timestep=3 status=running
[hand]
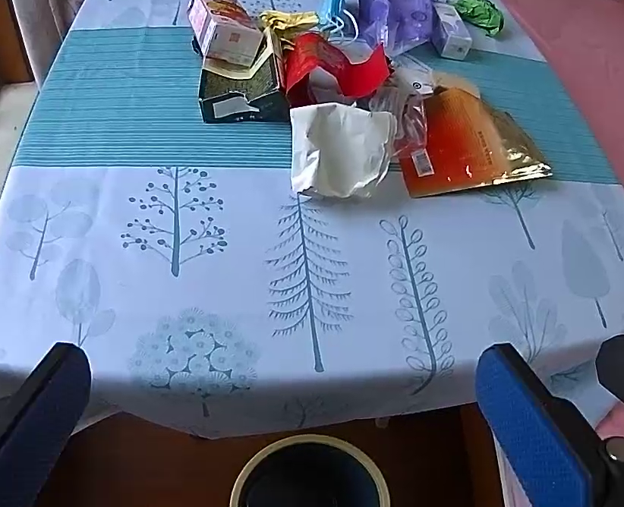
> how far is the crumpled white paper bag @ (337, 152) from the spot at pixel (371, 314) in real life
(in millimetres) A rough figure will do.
128 mm.
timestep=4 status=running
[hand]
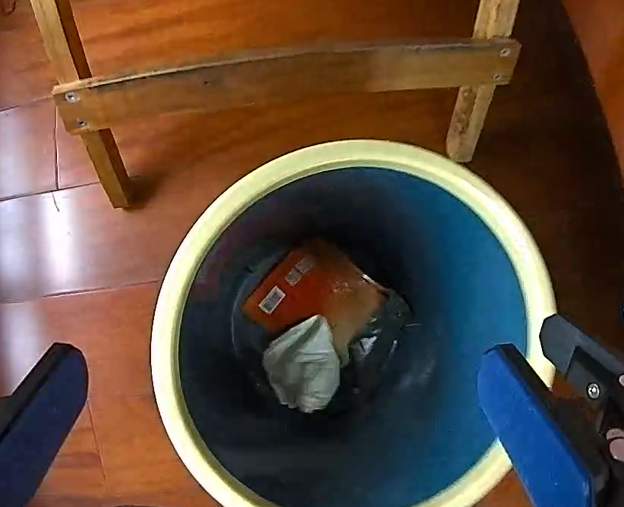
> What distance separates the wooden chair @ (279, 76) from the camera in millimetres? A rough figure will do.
362 mm.
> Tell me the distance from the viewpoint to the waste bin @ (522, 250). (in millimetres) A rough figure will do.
275 mm.
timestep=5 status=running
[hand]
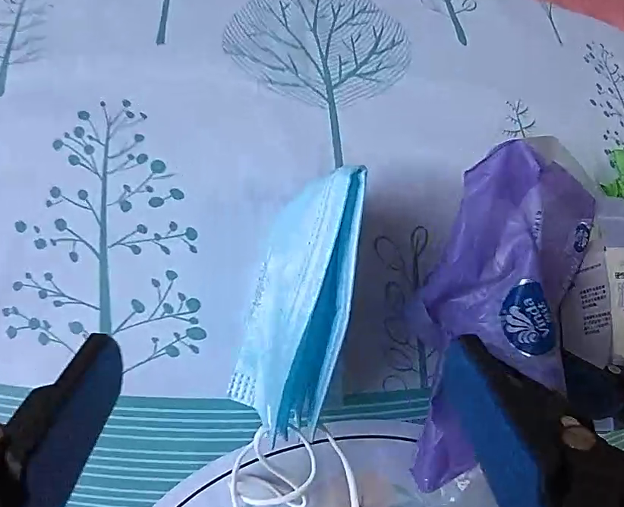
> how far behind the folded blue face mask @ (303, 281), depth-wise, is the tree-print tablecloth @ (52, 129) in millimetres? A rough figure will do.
44 mm.
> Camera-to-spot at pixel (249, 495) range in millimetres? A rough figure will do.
163 mm.
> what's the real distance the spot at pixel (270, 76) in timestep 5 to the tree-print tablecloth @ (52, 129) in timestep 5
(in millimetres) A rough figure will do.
105 mm.
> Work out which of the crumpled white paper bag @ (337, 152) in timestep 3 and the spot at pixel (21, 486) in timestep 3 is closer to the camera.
The spot at pixel (21, 486) in timestep 3.
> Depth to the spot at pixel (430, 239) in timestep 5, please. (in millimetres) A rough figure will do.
206 mm.
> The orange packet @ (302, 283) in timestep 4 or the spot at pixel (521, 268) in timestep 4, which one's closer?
The spot at pixel (521, 268) in timestep 4.
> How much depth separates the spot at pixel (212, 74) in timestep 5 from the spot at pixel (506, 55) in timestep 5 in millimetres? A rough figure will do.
45 mm.
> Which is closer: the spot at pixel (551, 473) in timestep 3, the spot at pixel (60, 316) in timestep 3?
The spot at pixel (551, 473) in timestep 3.
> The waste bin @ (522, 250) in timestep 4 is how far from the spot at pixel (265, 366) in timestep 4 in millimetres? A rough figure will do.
259 mm.
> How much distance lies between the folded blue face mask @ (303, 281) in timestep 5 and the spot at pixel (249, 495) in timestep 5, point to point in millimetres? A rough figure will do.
92 mm.
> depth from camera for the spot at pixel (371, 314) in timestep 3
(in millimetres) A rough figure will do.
346 mm.
